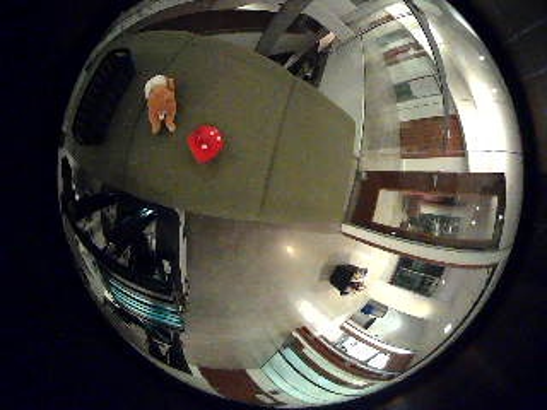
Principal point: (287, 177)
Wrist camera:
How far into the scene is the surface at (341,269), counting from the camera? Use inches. 55.0
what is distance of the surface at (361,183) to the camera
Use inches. 65.7
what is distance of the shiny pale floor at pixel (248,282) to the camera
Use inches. 34.7
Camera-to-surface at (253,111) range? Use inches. 18.5
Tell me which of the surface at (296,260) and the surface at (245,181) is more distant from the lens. surface at (296,260)
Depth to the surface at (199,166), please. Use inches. 14.8
